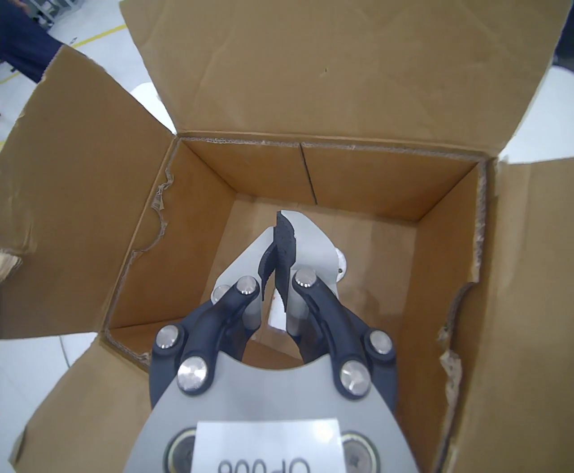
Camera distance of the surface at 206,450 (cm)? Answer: Approximately 4cm.
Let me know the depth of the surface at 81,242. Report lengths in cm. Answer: Close to 18cm.
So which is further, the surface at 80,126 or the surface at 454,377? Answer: I'd go with the surface at 80,126.
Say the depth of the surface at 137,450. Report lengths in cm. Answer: Around 4cm.
